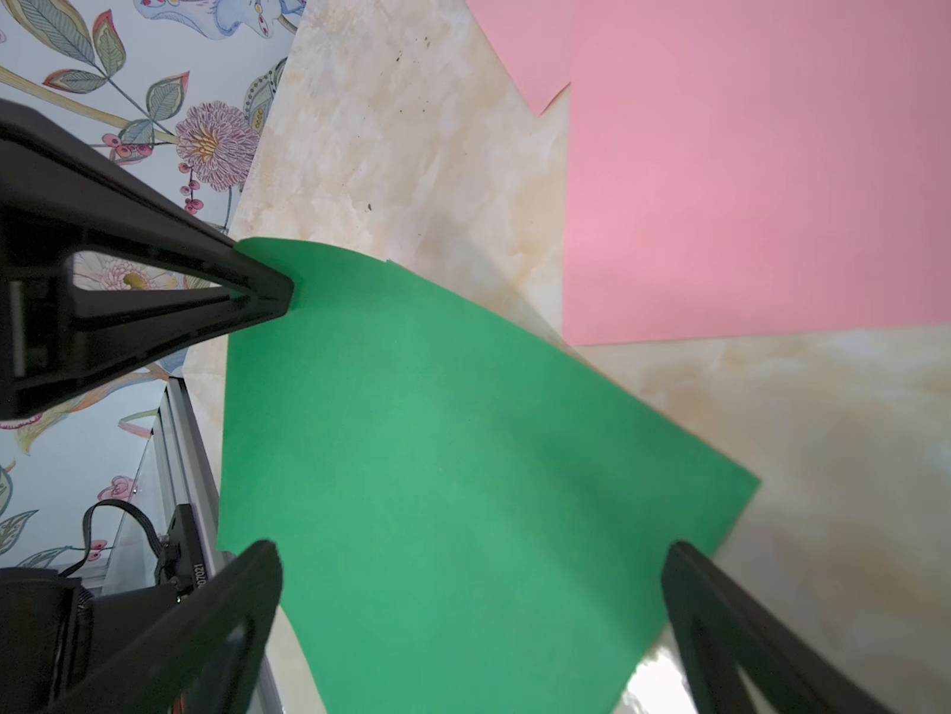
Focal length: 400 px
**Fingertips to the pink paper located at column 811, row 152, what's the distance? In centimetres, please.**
Around 13.1 cm to the pink paper located at column 811, row 152.

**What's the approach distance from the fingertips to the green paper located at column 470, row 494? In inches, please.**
Estimated 1.9 in.

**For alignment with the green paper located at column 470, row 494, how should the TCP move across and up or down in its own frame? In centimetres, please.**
To center the green paper located at column 470, row 494 on the tool axis, the gripper moves 0.2 cm to the left and 2.8 cm down.

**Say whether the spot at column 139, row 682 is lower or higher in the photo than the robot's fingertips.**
In the photo, the spot at column 139, row 682 appears lower than the robot's fingertips.

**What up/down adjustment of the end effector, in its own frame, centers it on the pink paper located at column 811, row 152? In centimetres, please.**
For the arm to point straight at the pink paper located at column 811, row 152, its up/down shift in the gripper frame is 8.3 cm up.

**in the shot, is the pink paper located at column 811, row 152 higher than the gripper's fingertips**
Yes.

